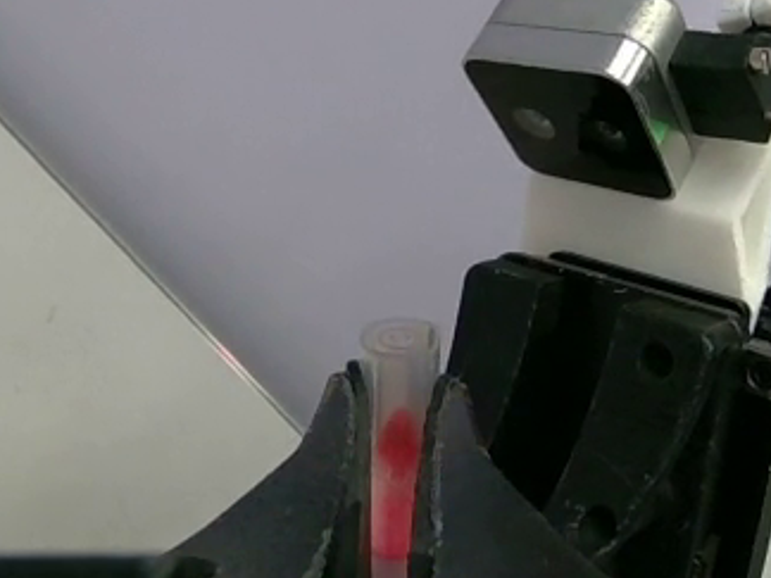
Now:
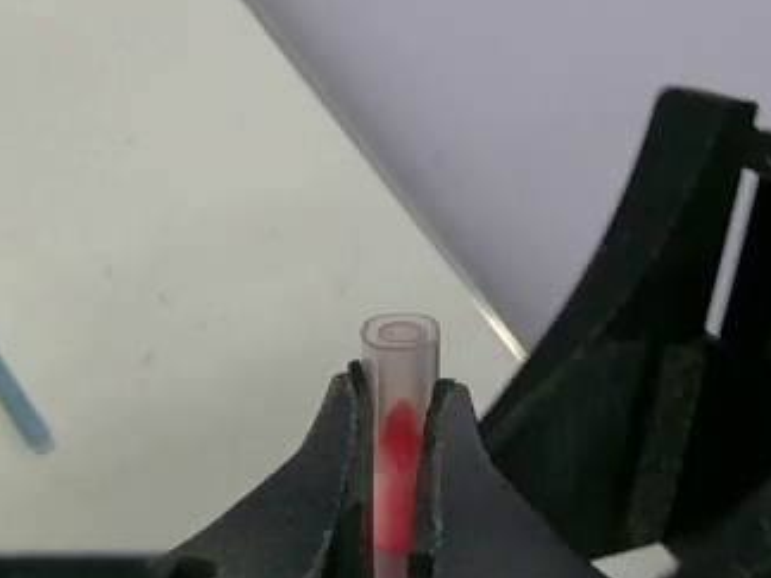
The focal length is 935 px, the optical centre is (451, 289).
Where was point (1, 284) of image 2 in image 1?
out of view
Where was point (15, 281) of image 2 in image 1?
out of view
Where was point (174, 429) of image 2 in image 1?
out of view
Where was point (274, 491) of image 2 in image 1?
on the gripper
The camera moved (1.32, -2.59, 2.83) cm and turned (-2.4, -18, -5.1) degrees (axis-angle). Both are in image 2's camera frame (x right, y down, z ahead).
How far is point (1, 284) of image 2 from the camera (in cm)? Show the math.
Same point in image 1: out of view, so can't triangulate
Depth ~ 52.1 cm
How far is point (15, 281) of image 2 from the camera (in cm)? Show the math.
Same point in image 1: out of view, so can't triangulate
Depth ~ 52.8 cm
